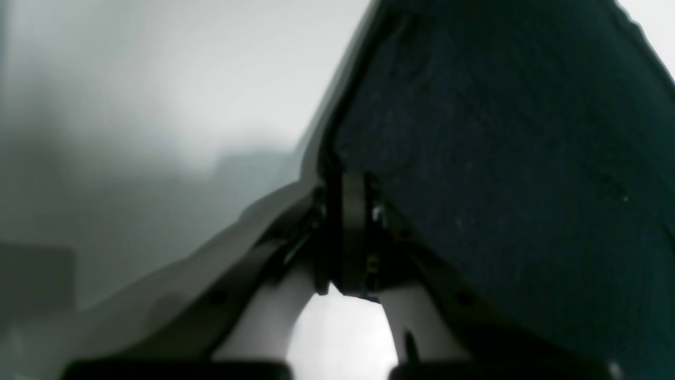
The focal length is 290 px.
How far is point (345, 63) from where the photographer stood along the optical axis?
0.465ft

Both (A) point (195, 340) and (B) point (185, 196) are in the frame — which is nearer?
(A) point (195, 340)

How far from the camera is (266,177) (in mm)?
119

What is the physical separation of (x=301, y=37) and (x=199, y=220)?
94mm

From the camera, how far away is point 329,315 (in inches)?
4.93

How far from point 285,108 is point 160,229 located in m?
0.069

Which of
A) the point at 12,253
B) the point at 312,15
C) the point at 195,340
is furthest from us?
the point at 312,15

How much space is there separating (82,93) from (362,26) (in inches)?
4.89

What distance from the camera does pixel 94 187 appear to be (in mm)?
99

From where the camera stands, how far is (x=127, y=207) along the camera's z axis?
0.101 meters

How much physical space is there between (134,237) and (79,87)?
58 millimetres

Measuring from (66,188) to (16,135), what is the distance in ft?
0.077

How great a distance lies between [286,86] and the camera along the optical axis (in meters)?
0.128

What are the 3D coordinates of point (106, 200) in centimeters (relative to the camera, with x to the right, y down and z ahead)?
(-8.3, 0.3, 9.9)

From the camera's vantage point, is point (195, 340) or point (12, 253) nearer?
point (195, 340)

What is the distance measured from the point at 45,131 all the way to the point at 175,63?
0.050 m

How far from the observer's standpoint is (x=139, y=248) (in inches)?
3.96

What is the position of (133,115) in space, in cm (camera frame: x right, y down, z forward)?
(-7.8, -2.9, 10.6)

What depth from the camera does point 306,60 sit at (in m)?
0.133

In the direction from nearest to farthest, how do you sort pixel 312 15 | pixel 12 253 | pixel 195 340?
pixel 195 340 < pixel 12 253 < pixel 312 15

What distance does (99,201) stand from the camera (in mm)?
99

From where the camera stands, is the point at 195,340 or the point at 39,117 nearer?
the point at 195,340

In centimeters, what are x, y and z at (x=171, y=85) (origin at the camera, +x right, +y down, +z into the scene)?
(-6.7, -4.2, 11.2)
